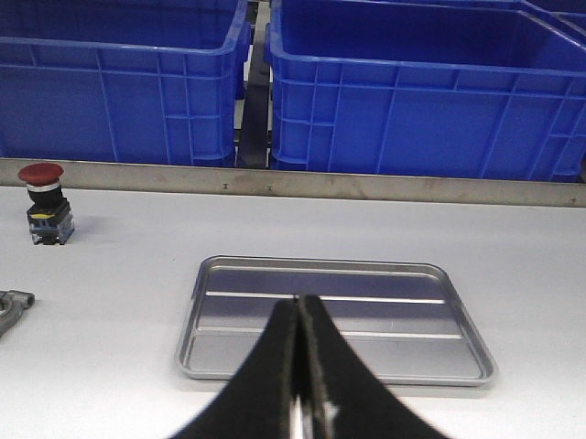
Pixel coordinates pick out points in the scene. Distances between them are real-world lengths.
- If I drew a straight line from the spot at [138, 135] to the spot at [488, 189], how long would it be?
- 17.8 inches
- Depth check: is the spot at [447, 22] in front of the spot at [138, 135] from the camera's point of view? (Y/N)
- N
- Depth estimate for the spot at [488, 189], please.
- 23.5 inches
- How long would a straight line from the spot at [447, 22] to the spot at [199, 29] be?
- 16.7 inches
